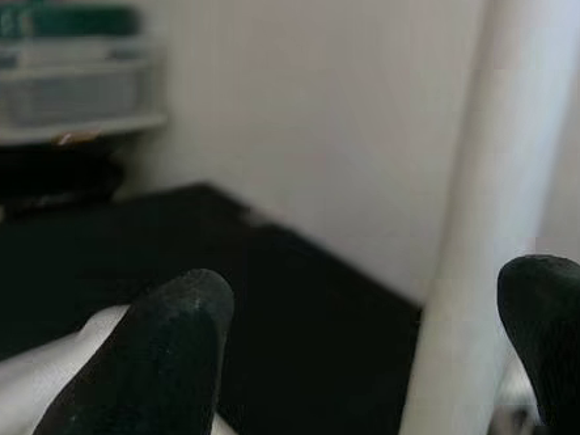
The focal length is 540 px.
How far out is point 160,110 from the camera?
3.050ft

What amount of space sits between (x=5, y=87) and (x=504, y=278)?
0.917 metres

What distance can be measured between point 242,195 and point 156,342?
73.8 cm

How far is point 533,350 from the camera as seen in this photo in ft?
0.273

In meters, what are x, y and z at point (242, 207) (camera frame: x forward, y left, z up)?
(0.828, 0.071, 0.015)

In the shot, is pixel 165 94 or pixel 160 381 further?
pixel 165 94

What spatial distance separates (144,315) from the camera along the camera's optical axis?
0.257 ft

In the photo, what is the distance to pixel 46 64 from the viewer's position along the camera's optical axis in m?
0.860

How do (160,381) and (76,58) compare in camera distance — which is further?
(76,58)

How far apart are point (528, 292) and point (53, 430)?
7.3 centimetres

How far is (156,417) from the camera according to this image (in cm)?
6.6

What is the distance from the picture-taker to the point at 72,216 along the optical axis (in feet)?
2.793

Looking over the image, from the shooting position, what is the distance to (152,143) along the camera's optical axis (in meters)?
0.949

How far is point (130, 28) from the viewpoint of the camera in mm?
894

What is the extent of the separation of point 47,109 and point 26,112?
1.20 inches

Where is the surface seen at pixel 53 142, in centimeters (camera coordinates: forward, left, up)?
(88.5, 38.2, 12.2)

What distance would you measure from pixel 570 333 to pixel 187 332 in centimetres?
5.6

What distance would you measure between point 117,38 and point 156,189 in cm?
26.3

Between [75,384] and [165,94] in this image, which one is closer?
[75,384]

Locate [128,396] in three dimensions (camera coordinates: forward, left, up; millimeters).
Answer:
(65, 19, -22)

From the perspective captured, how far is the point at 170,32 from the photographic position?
2.743 feet
